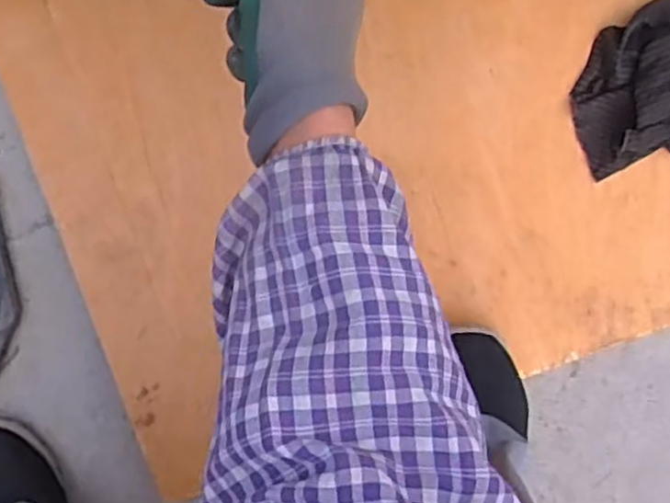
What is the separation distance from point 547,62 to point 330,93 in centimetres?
37.1

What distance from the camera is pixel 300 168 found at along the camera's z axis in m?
0.342

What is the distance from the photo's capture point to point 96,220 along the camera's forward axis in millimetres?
677

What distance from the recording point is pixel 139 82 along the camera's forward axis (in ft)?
2.135

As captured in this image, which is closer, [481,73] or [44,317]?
[481,73]

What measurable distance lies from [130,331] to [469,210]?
1.114 feet

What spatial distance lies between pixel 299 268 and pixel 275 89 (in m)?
0.097

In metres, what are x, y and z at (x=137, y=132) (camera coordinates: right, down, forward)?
(-0.177, -0.108, 0.658)

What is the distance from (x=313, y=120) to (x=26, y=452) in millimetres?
494

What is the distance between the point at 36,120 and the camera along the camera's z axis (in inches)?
26.18

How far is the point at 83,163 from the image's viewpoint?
669 mm

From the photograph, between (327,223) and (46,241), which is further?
(46,241)

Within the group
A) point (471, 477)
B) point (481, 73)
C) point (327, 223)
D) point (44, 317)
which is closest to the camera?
point (471, 477)

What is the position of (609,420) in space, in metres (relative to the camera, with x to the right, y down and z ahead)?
(0.283, 0.173, 0.718)

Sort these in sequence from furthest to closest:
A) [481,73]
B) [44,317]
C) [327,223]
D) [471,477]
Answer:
[44,317] > [481,73] > [327,223] > [471,477]

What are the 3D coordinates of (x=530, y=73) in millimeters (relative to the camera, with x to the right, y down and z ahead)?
(187, -170, 654)

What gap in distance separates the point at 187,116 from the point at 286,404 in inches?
16.21

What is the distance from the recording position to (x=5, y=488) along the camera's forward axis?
685mm

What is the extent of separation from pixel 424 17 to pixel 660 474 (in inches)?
20.65

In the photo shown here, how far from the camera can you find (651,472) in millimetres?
727

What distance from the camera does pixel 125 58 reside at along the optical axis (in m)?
0.649

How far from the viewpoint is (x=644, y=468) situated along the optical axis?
2.376 feet

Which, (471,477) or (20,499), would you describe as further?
(20,499)
